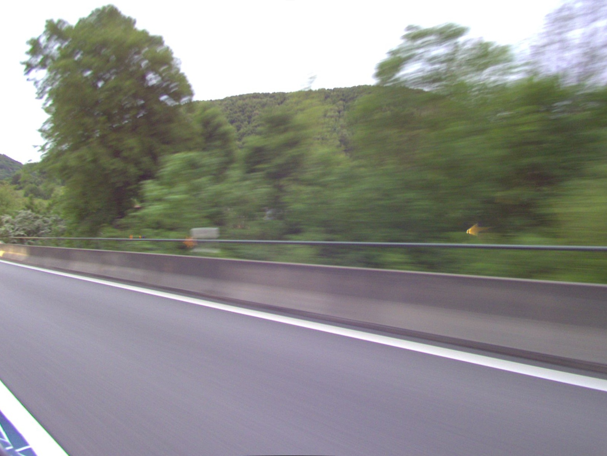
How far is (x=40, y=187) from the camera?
21.6 meters

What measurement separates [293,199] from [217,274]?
16.0m

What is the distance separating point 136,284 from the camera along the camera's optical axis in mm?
10258

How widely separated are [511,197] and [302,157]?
10.8m

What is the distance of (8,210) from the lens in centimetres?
4215

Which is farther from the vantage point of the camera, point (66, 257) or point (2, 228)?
point (2, 228)

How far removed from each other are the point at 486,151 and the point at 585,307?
14.1m

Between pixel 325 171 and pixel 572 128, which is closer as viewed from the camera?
pixel 325 171

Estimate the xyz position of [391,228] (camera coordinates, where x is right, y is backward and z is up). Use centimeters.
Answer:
(384, -1668, -3)

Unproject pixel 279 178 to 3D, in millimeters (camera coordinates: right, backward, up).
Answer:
(-1311, -20738, 2652)

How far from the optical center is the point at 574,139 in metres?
22.6

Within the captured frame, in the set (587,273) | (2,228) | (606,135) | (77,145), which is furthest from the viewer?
(2,228)

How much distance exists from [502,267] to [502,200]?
598 cm

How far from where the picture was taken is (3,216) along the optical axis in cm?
4124

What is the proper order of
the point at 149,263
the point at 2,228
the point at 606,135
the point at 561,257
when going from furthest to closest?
the point at 2,228, the point at 606,135, the point at 561,257, the point at 149,263

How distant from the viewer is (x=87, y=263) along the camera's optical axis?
13000 millimetres

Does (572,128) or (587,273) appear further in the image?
(572,128)

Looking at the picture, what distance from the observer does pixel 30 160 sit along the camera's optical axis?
28.8 m

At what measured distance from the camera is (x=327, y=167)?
20438 millimetres

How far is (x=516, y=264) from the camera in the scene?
14.5 m

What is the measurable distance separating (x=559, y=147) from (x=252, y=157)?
20.9 m

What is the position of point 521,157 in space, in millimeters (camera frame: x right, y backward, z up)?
(11315, -20046, 3573)

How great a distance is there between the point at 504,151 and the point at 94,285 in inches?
643
